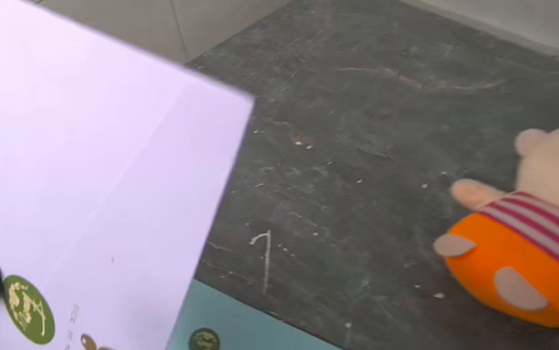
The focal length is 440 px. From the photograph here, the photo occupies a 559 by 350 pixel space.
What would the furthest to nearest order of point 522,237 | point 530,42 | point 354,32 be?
point 354,32
point 530,42
point 522,237

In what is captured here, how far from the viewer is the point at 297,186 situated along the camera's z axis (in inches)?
21.26

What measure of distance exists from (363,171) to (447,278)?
13.4 centimetres

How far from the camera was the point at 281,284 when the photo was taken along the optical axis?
463mm

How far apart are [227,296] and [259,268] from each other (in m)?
0.044

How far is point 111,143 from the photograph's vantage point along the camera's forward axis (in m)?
0.105

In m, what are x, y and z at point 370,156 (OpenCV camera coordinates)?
(0.092, -0.020, 0.559)

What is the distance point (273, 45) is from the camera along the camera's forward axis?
72.7cm

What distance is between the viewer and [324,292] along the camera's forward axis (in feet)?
1.497

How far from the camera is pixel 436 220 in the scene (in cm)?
49.9

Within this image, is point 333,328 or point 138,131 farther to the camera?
point 333,328

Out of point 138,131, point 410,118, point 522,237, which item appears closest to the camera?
point 138,131

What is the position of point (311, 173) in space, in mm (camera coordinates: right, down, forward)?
(30, -3, 549)

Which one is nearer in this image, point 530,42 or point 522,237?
point 522,237

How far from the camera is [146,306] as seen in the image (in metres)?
0.119

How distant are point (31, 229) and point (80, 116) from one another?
5.1 cm

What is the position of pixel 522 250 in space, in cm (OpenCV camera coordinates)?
(16.1, 5.0, 39.4)

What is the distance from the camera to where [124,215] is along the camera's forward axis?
111 mm

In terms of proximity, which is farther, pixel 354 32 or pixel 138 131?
pixel 354 32

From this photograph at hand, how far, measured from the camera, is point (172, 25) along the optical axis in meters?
0.760

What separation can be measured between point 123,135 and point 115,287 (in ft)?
0.153

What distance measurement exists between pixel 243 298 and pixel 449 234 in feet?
0.602

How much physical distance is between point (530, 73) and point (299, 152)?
26.1 centimetres
